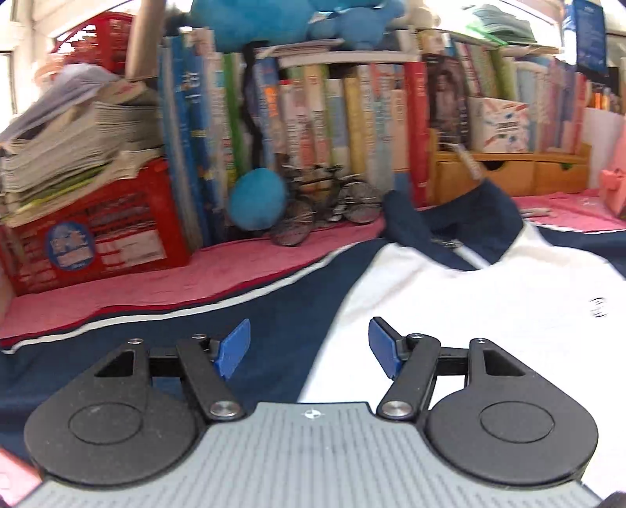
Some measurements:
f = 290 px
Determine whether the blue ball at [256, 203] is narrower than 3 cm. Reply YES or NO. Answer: NO
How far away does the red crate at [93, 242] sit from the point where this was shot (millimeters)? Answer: Measured from the camera, the red crate at [93, 242] is 315 mm away.
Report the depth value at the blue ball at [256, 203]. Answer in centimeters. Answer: From the viewpoint of this photo, the blue ball at [256, 203] is 33 cm away.
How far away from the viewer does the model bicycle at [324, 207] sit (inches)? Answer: Looking through the camera, the model bicycle at [324, 207] is about 15 in away.
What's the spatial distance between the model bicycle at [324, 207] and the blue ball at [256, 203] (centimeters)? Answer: The segment joining the model bicycle at [324, 207] and the blue ball at [256, 203] has a length of 10 cm.
